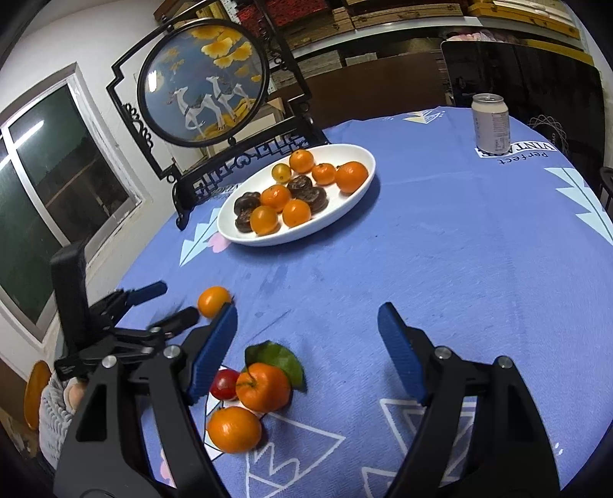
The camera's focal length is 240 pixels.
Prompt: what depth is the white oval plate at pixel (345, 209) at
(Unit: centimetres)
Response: 25.9

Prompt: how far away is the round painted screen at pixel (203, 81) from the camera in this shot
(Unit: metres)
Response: 0.377

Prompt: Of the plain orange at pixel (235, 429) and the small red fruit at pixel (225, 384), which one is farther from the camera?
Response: small red fruit

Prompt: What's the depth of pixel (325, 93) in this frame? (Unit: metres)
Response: 1.015

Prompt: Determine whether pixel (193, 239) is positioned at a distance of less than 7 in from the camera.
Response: No.

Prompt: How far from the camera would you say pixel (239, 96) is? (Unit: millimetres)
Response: 415

